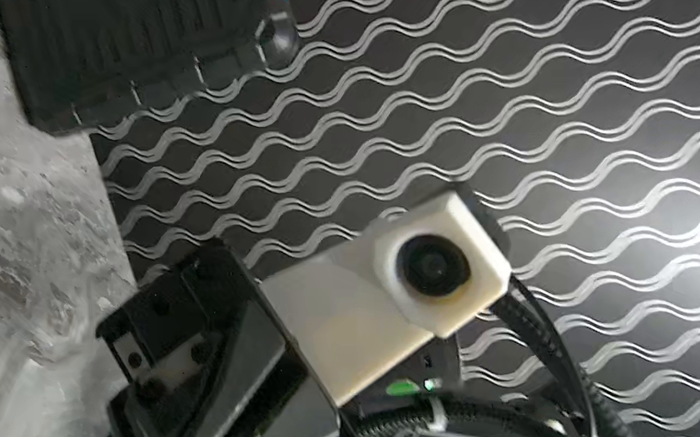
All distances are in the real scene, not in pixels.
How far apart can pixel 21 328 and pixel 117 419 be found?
1.011 feet

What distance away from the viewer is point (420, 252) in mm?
218

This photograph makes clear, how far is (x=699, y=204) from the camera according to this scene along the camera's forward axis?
710mm

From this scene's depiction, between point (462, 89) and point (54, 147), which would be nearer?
point (54, 147)

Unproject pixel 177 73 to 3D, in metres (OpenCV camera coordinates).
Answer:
(-0.158, -0.127, 0.483)

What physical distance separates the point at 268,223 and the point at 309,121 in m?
0.134

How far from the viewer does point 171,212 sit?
0.720 meters

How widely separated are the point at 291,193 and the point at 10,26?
0.382 meters

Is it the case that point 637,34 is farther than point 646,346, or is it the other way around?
point 646,346

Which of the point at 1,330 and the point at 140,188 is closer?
the point at 1,330

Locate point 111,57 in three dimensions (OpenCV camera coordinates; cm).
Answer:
(-22.4, -14.4, 47.9)

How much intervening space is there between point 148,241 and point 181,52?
12.97 inches

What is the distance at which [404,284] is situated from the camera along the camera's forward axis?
218mm

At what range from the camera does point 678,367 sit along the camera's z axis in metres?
0.756

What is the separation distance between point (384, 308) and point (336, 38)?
0.511m

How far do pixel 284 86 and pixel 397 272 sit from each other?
507 mm

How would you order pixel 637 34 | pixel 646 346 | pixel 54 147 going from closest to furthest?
pixel 54 147, pixel 637 34, pixel 646 346

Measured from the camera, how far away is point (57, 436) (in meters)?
0.449

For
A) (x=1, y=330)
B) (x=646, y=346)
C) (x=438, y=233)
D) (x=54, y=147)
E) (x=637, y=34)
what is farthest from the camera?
(x=646, y=346)

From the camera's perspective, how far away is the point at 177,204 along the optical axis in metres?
0.717

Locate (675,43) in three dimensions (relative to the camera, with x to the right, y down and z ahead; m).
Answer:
(0.317, -0.171, 0.673)

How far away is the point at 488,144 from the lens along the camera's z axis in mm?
699

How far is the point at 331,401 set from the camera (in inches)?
8.08
